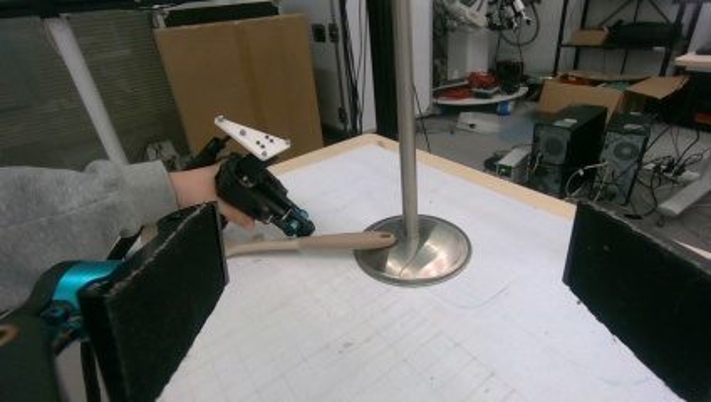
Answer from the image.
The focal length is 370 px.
- How far from the spot at pixel x=267, y=386 is the spot at pixel x=480, y=119 (metres)? Roughly is fine. Digits only.
= 2.83
- How far from the handle @ x=336, y=243 is the spot at pixel x=586, y=180 (metres)? Roughly is fine. Digits only.
= 1.69
- How far from the spot at pixel x=446, y=324 is the spot at pixel x=455, y=64 (metres)? Roughly is fine. Digits only.
= 3.18
- How far from the spot at pixel x=254, y=312 is the spot at pixel x=287, y=39 (metres)? Roughly is fine. Digits only.
= 1.84
- Please tell me the depth of the handle @ x=336, y=243 as seen from the camera. Use metres. Roughly is fine. Digits only.
= 0.45
- i need the depth for the spot at pixel x=287, y=39
Use metres. Roughly is fine. Digits only.
= 1.93
